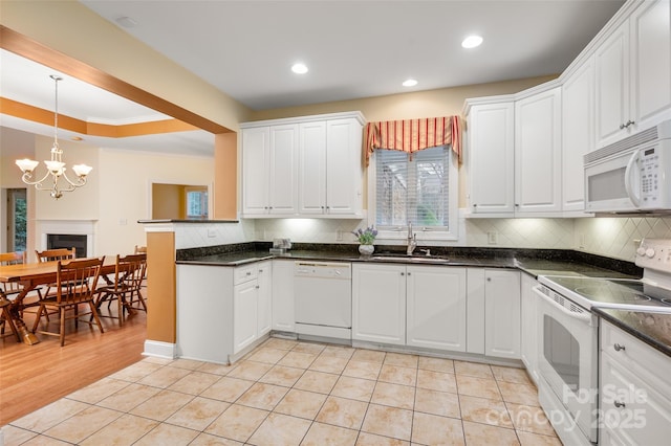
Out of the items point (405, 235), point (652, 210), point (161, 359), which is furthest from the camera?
point (405, 235)

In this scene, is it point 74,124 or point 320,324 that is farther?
point 74,124

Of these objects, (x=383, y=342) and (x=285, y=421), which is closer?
(x=285, y=421)

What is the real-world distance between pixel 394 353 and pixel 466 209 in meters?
1.67

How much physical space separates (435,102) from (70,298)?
4.73m

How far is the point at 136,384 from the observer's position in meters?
2.45

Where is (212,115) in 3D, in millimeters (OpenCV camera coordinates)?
(-1356, -1183, 3377)

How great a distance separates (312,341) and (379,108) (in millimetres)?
2783

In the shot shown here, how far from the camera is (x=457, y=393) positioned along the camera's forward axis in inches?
91.3

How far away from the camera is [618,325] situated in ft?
4.11

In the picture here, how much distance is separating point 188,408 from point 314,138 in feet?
9.07

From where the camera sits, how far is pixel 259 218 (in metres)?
3.94

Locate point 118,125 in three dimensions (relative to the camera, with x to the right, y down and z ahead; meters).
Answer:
(-3.58, -1.62, 5.07)

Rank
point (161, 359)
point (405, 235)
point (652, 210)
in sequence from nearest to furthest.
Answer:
1. point (652, 210)
2. point (161, 359)
3. point (405, 235)

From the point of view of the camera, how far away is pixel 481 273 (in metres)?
2.72

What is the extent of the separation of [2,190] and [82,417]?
25.6ft

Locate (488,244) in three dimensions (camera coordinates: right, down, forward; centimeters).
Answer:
(164, 23, 329)

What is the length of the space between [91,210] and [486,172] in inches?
260

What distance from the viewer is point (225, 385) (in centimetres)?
244

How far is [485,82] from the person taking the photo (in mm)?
3277

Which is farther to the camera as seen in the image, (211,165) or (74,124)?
(211,165)

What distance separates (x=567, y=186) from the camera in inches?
98.3

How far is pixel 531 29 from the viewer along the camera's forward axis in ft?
7.86
